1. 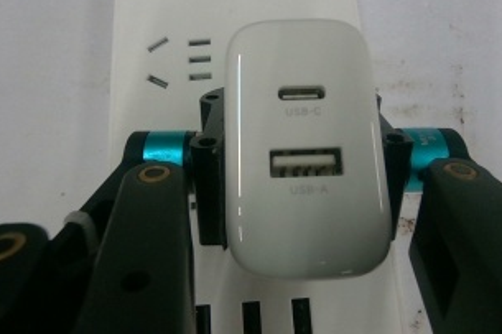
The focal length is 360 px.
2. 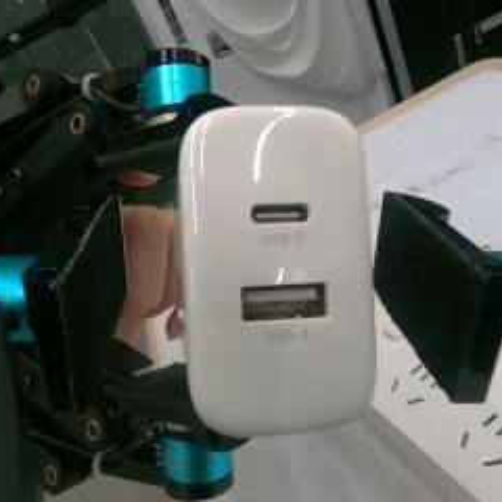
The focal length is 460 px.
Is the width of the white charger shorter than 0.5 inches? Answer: No.
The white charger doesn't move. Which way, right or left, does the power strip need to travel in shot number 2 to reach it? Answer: Left.
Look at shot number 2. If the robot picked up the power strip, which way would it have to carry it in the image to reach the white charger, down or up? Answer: Up.
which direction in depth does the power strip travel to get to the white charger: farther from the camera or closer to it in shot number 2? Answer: Closer.
